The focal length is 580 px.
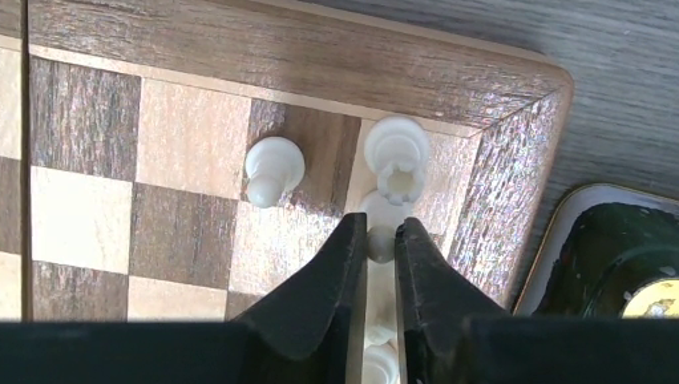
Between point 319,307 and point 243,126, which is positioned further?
point 243,126

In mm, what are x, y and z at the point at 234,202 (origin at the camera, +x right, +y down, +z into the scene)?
(-29, 3, 167)

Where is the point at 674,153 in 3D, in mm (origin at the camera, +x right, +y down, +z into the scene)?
(110, -12, 178)

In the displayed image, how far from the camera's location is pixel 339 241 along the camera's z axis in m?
0.121

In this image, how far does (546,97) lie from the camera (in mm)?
149

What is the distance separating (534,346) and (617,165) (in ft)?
0.556

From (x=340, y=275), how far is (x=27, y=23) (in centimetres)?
11.0

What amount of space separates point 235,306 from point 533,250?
10.0 cm

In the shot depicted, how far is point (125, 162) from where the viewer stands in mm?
164

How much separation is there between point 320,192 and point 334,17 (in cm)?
4.8

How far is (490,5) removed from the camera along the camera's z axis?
0.164 meters

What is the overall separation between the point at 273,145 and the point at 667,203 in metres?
0.126

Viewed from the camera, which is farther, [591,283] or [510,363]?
[591,283]

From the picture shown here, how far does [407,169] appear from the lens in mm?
149

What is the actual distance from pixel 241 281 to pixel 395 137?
2.63 inches

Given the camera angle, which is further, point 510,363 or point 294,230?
point 294,230

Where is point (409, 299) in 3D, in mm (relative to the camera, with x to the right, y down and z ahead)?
(11, 17, 90)

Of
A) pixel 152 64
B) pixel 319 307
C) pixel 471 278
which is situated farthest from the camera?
pixel 471 278

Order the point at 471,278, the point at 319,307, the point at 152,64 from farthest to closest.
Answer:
the point at 471,278 → the point at 152,64 → the point at 319,307

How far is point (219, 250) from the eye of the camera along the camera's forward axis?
17.4 centimetres

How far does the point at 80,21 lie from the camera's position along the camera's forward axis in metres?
0.149

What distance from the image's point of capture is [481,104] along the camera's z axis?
0.151 meters

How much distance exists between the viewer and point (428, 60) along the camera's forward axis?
14.8 cm
